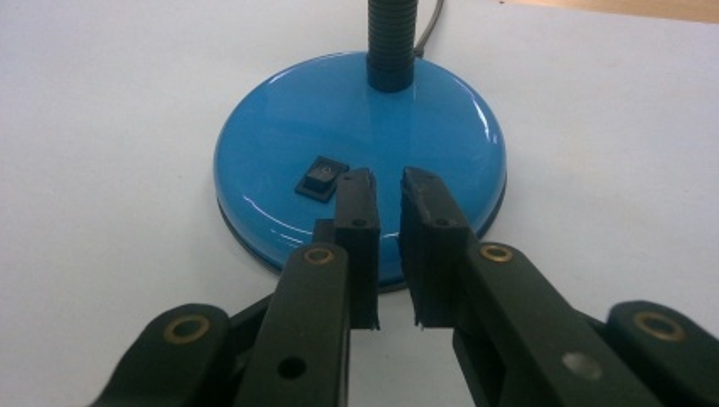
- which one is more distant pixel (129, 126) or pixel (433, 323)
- pixel (129, 126)
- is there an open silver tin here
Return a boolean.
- false
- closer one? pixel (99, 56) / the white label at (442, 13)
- I don't see a white label.
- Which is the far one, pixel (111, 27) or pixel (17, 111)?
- pixel (111, 27)
